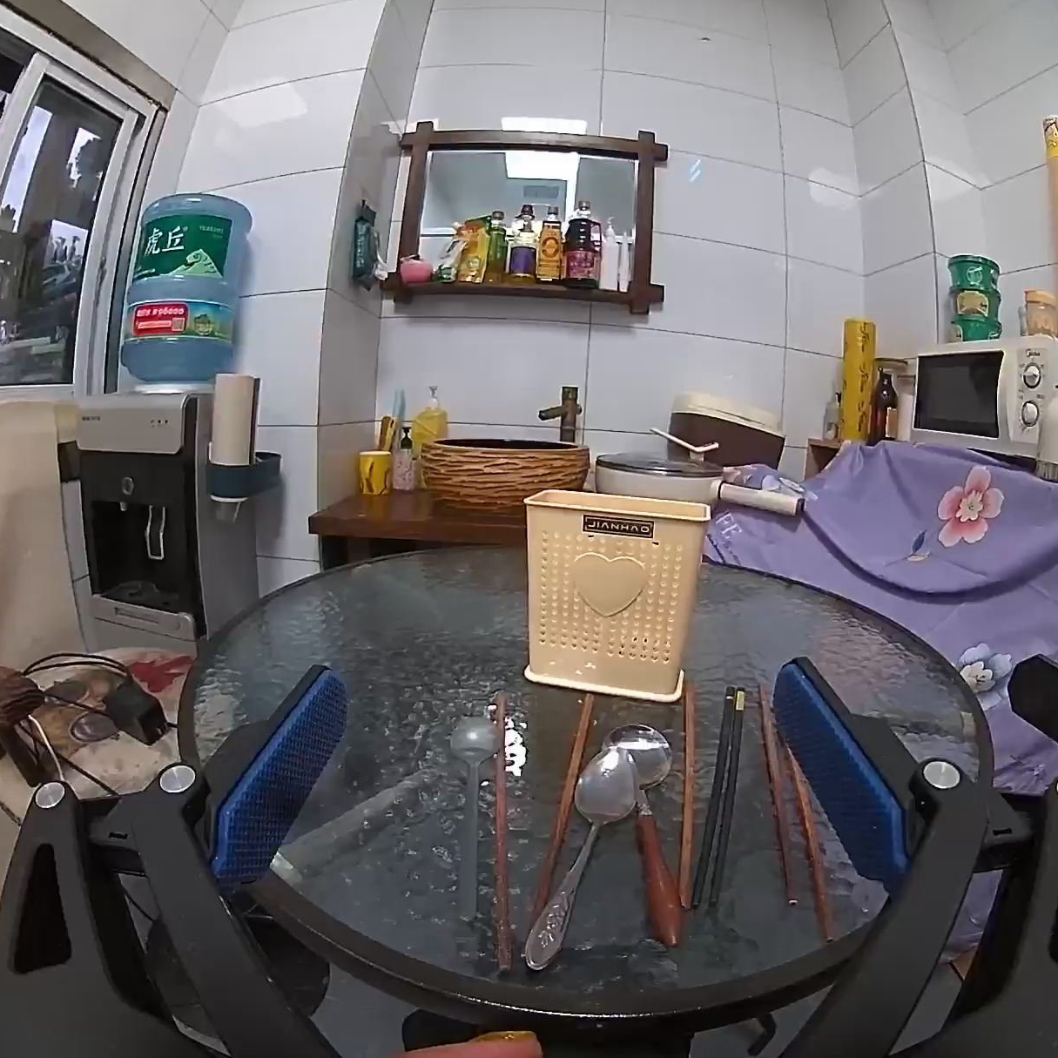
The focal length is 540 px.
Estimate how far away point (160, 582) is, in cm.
83.4
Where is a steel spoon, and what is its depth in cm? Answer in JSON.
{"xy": [589, 832], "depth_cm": 26.2}
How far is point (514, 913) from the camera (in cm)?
20.2
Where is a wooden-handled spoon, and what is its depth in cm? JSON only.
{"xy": [650, 824], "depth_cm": 26.3}
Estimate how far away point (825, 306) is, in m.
1.446
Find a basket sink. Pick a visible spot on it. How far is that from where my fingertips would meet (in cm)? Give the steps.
Where the fingertips would meet: pixel (560, 650), depth ≈ 13.1 cm
Basket sink: pixel (507, 471), depth ≈ 106.2 cm
Forward = object depth − fingertip depth = 106.2 − 13.1 = 93.1 cm
Right of the fingertips ≈ -10.8 cm
Down from the fingertips ≈ -11.5 cm
Distance = √(forward² + right² + down²) = √(93.1² + (-10.8)² + (-11.5)²) = 94.4 cm
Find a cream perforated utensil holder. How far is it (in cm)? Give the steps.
Pixel: (611, 593)
Edge pixels: (529, 584), (693, 604)
Size in the image = √((693 − 529)² + (604 − 584)²) = 165 px
Physical size ≈ 13.1 cm
Depth = focal length × physical size / size in the image = 540 × 13.1 / 165 = 42.9 cm
